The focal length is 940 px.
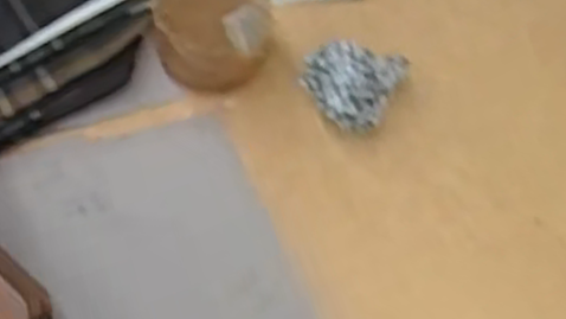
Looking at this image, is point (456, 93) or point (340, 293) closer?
point (340, 293)

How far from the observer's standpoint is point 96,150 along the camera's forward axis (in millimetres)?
532

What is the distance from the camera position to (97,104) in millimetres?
541

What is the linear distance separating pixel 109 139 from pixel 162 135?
0.099ft

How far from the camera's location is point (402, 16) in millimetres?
575

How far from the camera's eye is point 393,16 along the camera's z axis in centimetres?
57.4

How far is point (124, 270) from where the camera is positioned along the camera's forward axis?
1.644ft

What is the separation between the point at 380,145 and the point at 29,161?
0.198 m

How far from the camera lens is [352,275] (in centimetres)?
50.5

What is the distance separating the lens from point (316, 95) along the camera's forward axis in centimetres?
53.4

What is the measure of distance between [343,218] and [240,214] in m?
0.057

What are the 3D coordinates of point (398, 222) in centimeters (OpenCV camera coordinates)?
(6.4, 3.5, 52.0)

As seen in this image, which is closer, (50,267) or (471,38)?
(50,267)

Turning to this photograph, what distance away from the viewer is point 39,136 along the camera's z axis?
53.5cm

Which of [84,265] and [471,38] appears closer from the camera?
[84,265]

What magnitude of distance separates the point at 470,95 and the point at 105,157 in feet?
0.704

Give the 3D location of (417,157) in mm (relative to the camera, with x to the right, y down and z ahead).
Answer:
(77, -1, 538)

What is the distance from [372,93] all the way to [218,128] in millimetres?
91

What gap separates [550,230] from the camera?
0.517m

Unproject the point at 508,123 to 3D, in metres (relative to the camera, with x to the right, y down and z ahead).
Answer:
(0.132, -0.021, 0.546)

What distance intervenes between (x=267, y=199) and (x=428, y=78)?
0.124 m
